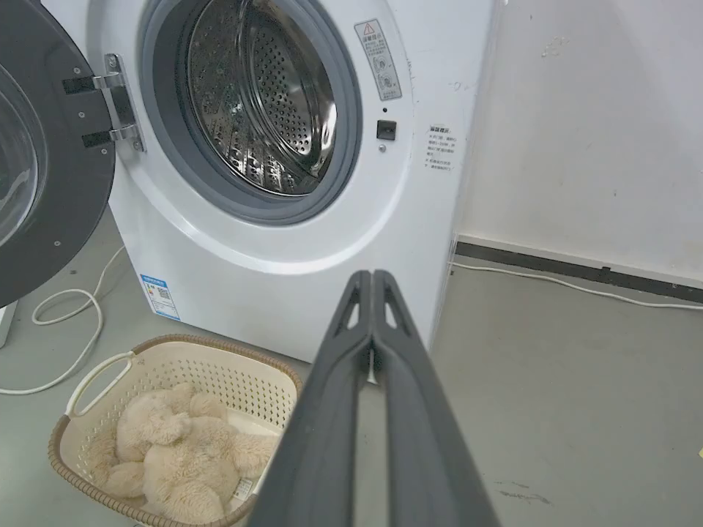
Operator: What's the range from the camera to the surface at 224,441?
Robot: Maybe 19.8in.
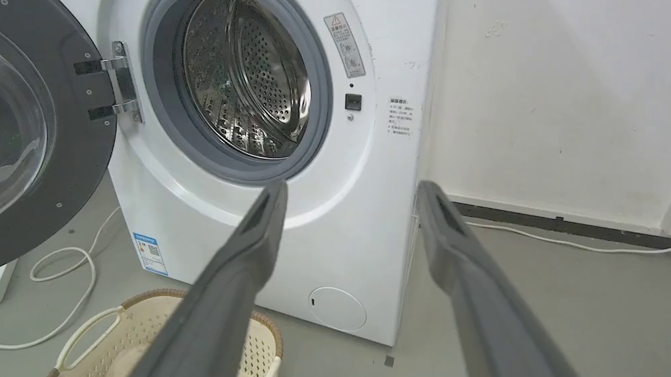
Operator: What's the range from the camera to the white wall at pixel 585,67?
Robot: Maybe 28.7in.
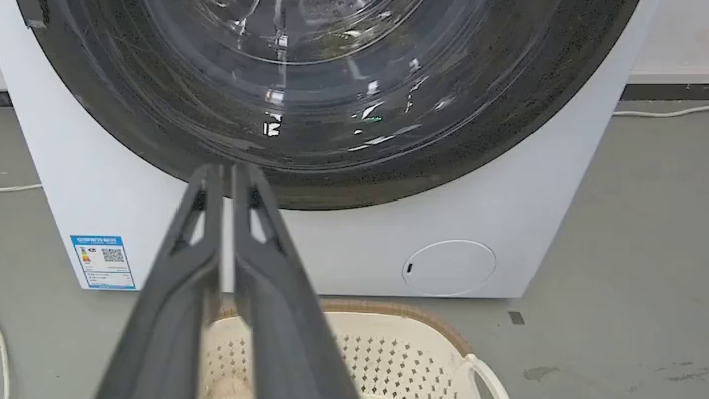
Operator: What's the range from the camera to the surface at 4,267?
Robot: Maybe 26.6in.
